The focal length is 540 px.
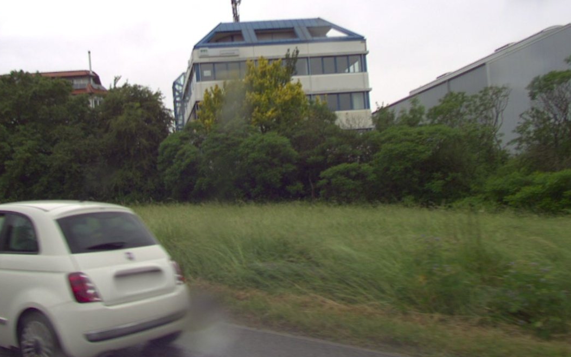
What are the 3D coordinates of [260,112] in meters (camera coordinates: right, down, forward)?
(-1.78, -4.40, 37.68)

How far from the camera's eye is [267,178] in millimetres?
29359

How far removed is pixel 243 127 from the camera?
31.9 meters

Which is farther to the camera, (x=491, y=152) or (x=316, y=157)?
(x=491, y=152)

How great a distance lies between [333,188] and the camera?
1299 inches

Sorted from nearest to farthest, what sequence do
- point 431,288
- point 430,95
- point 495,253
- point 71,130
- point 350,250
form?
1. point 431,288
2. point 495,253
3. point 350,250
4. point 71,130
5. point 430,95

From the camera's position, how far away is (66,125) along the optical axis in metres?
39.1

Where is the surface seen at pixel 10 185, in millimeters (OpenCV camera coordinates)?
(-18548, 448, 34160)

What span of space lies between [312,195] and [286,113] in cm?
619

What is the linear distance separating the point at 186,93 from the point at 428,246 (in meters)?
51.1

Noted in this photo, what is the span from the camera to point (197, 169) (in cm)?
3096

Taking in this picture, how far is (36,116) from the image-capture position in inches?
1564

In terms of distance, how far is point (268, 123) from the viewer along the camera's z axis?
112ft

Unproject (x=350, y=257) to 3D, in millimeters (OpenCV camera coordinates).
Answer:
(798, 984, 7116)

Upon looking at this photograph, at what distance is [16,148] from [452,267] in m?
33.8

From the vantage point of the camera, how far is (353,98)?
49.8m

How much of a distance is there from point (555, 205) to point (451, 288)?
21275 millimetres

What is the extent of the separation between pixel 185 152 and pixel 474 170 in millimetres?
15591

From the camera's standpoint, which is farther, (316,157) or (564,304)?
(316,157)

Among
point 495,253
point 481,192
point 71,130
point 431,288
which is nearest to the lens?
point 431,288

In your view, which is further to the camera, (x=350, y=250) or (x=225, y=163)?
(x=225, y=163)

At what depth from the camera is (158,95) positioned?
137 ft

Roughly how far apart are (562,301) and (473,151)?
2513 centimetres
